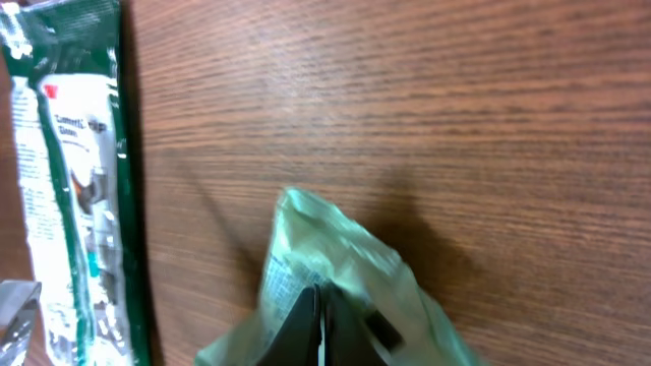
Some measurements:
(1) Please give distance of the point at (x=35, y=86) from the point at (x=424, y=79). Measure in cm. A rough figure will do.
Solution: 23 centimeters
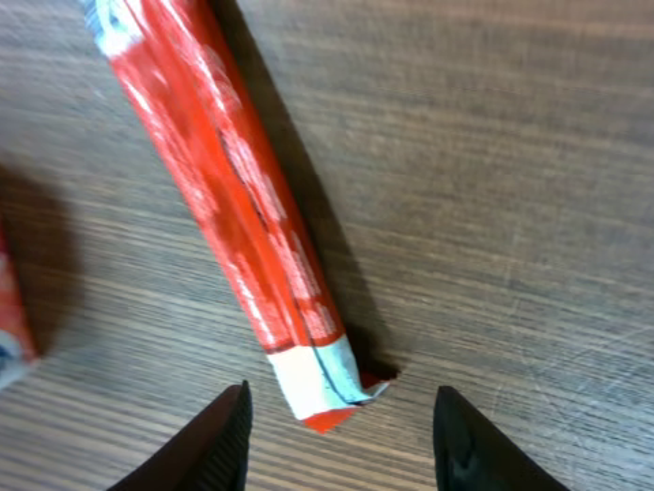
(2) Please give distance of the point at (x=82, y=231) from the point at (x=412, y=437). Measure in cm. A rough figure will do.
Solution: 12 centimeters
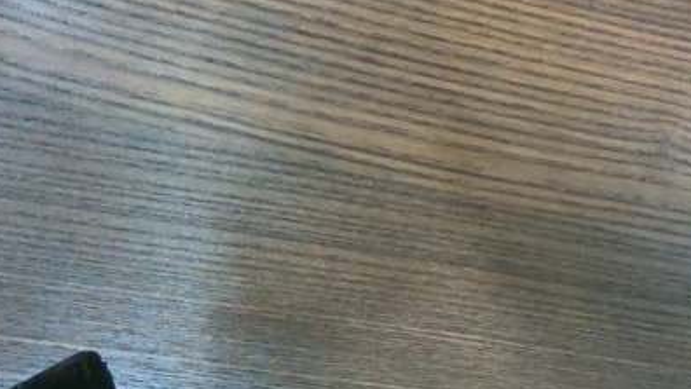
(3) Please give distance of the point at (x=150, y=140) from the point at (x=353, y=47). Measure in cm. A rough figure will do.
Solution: 5 centimeters
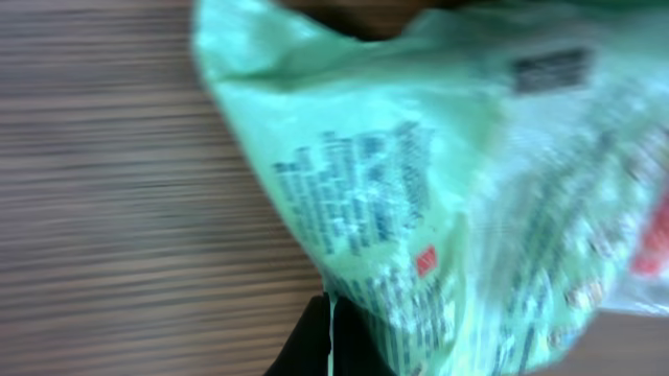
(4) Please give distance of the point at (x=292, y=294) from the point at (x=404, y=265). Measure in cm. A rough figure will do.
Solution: 4 centimeters
